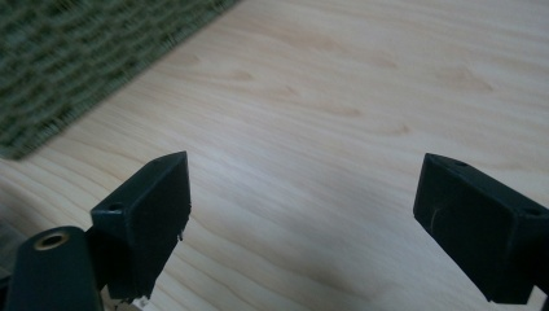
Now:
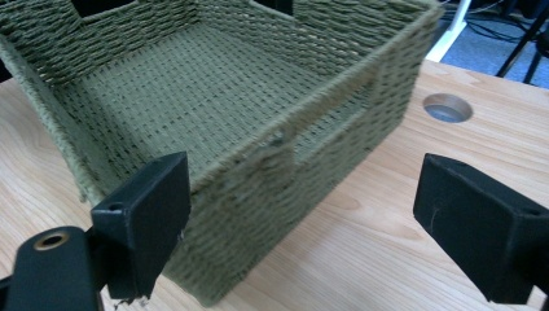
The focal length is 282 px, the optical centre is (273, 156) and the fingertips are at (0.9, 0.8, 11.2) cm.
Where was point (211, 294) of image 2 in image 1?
[15, 150]
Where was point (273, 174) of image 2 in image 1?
out of view
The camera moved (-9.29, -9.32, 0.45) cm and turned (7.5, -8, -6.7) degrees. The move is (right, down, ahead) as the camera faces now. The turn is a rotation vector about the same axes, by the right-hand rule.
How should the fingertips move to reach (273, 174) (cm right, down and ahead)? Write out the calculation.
In image 1: out of view, so can't triangulate
Depth by eye ≈ 16.2 cm
Right of the camera = (x − centre x) × depth ÷ focal length = (273 − 273) × 16.2 ÷ 282 = 0.0 cm
Down from the camera = (y − centre y) × depth ÷ focal length = (174 − 156) × 16.2 ÷ 282 = 1.0 cm
Offset = (right, down, depth) − fingertips = (0.0, 1.0, 16.2) − (0.9, 0.8, 11.2) = (-0.9, 0.2, 5.0) cm
Is that point where the fingertips would close? no
